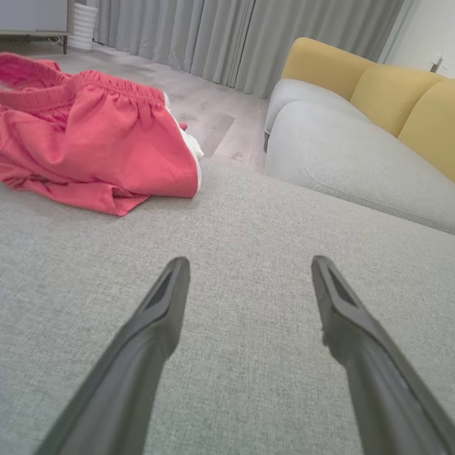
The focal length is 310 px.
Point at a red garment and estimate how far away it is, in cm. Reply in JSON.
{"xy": [81, 143], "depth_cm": 23.3}
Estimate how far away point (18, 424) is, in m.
0.132
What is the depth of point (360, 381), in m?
0.072
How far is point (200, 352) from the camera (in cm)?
17.9
